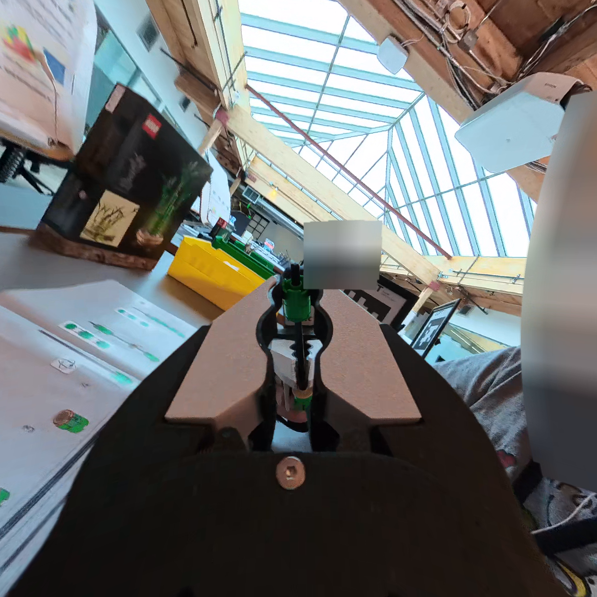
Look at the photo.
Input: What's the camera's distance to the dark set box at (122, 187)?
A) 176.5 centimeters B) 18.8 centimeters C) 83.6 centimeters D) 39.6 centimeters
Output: D
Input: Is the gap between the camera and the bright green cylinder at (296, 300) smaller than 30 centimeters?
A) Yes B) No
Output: A
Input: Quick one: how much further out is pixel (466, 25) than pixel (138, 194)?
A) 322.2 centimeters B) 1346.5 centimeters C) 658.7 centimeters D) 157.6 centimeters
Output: D
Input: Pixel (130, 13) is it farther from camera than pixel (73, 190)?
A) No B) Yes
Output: B
